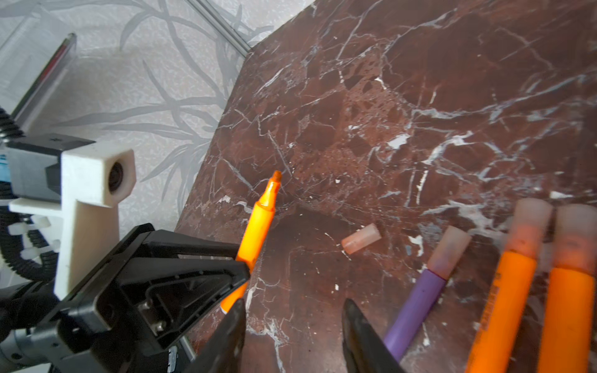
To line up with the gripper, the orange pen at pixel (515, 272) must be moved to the left in this image.
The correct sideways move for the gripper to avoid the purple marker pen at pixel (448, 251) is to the left.
